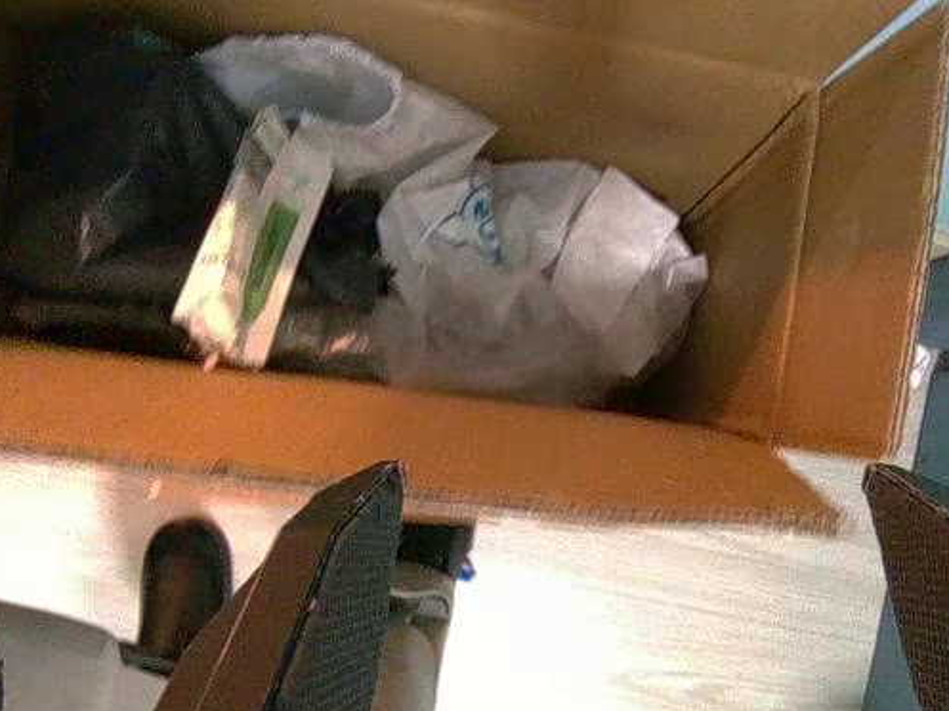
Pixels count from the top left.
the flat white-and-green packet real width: 50 millimeters
